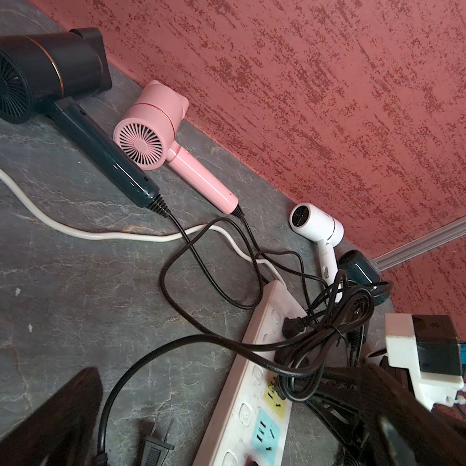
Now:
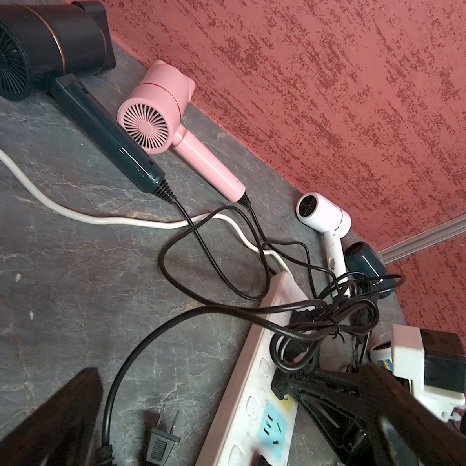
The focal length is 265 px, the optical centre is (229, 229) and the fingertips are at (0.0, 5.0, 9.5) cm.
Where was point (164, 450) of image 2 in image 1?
[158, 458]
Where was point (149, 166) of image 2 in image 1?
[144, 181]
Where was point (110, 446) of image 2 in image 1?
[105, 455]
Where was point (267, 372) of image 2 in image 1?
[260, 379]
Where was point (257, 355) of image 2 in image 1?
[249, 364]
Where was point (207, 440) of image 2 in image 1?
[201, 448]
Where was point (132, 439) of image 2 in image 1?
[127, 448]
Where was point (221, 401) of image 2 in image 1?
[215, 409]
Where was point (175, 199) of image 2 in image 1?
[169, 213]
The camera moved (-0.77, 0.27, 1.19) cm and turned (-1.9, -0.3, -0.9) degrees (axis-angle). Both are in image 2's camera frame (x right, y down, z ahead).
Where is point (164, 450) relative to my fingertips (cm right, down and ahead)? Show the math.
Same point in image 1: (158, 458)
Lens distortion: small
With the camera's turn undone = (158, 458) rotated by (1.9, 0.3, 0.9) degrees = (158, 442)
Disparity in y = 442 - 450 = -8 px, too small to triangulate
Depth by eye ≈ 20.1 cm
Right of the camera ≈ -5.0 cm
Down from the camera ≈ 15.8 cm
Offset = (right, down, depth) - fingertips = (-5.0, 15.8, 20.1) - (0.0, 5.0, 9.5) = (-5.0, 10.8, 10.6) cm
Between the fingers? no
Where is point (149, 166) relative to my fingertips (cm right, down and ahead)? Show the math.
Same point in image 1: (144, 181)
Lens distortion: small
With the camera's turn undone = (144, 181) rotated by (1.9, 0.3, 0.9) degrees = (146, 171)
Disparity in y = 171 - 166 = 5 px, too small to triangulate
Depth by eye ≈ 29.6 cm
Right of the camera ≈ -8.9 cm
Down from the camera ≈ -6.6 cm
Offset = (right, down, depth) - fingertips = (-8.9, -6.6, 29.6) - (0.0, 5.0, 9.5) = (-8.9, -11.6, 20.1) cm
Between the fingers? no
